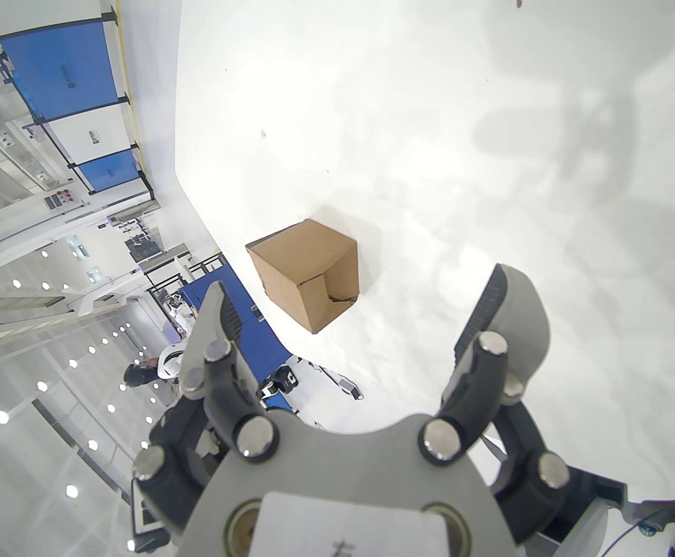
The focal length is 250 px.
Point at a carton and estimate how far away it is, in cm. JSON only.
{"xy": [300, 263], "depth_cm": 24.8}
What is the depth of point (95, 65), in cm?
260.4
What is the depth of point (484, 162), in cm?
14.7
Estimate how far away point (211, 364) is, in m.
0.080
